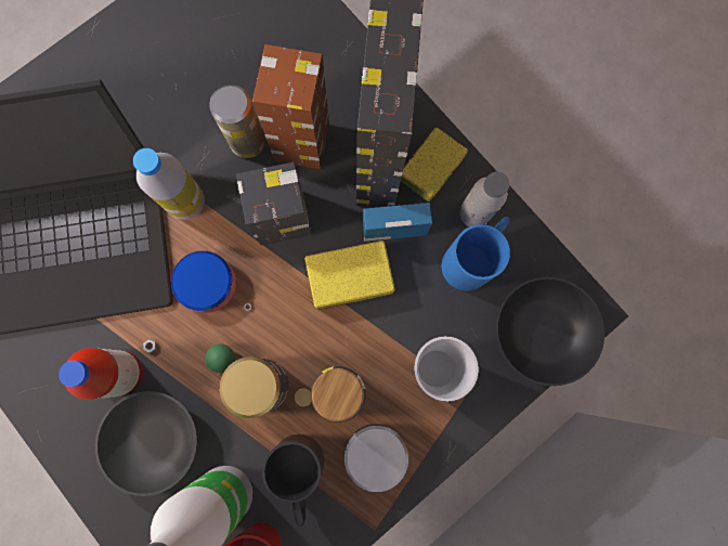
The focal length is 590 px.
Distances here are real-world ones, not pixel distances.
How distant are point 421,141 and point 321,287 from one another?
273mm

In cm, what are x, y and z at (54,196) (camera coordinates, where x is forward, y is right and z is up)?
(85.7, -44.9, 11.1)

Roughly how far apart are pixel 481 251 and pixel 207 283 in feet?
1.29

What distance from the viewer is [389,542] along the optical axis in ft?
4.71

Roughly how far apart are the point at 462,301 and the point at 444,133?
244 millimetres

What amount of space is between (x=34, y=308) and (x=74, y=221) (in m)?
0.13

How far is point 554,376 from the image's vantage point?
815 mm

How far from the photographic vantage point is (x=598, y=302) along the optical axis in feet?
2.82

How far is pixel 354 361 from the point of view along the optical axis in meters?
0.84

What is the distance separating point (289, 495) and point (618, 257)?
1.16 meters

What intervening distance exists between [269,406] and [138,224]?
1.116ft

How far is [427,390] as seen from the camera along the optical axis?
2.457 ft

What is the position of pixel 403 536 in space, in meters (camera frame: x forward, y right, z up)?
(1.437, 0.096, -0.637)

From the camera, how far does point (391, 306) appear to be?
2.799 ft

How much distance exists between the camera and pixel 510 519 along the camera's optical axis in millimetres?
1217

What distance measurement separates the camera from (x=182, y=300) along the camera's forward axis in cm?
81.3

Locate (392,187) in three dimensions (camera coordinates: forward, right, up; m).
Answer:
(0.777, 0.038, 0.111)

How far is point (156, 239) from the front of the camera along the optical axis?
85.0 centimetres
